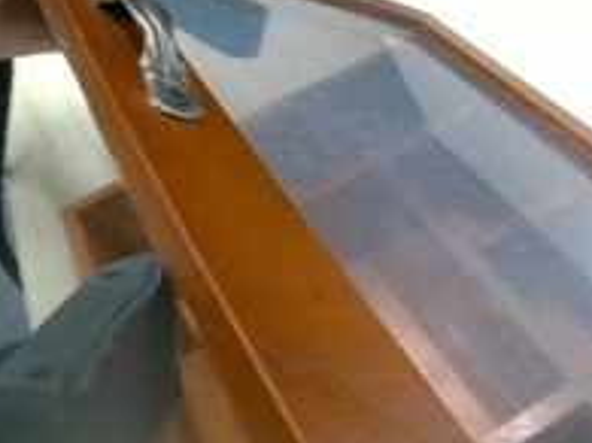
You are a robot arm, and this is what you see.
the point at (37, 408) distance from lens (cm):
7
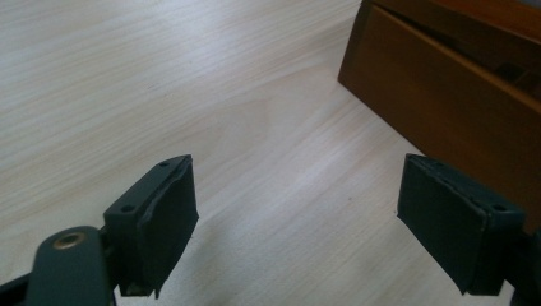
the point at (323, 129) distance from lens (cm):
15
